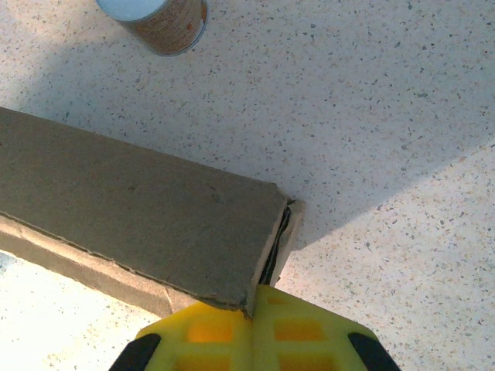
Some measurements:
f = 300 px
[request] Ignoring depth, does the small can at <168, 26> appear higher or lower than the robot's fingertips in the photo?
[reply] In the photo, the small can at <168, 26> appears higher than the robot's fingertips.
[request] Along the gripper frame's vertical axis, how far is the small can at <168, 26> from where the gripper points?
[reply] It's 8.2 centimeters up in the gripper's frame.
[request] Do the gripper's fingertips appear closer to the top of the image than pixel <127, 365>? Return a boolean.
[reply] True.
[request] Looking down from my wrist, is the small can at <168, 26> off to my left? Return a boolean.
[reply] True
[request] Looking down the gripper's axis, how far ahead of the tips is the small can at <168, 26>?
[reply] 21.0 centimeters or so.
